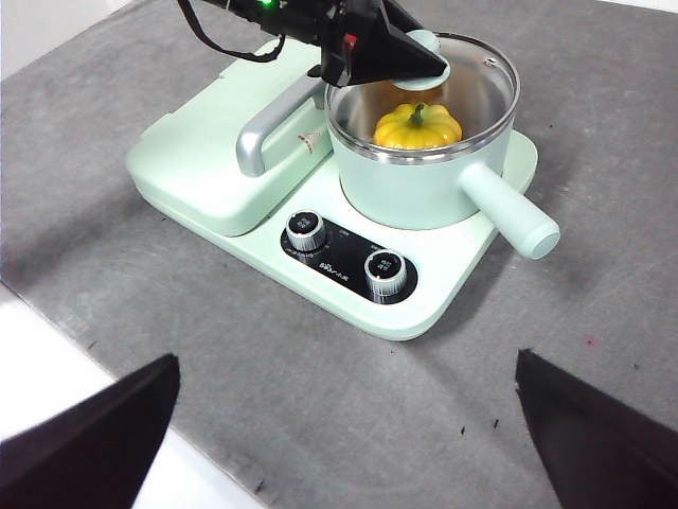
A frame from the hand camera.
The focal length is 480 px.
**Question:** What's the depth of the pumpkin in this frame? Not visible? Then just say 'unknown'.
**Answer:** Approximately 42.1 centimeters

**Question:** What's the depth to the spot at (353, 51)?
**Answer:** Approximately 34.4 centimeters

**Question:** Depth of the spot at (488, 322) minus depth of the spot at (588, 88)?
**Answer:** Approximately -16.4 centimeters

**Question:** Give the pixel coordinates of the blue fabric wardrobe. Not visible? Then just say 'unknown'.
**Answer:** unknown

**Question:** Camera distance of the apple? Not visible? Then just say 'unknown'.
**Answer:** unknown

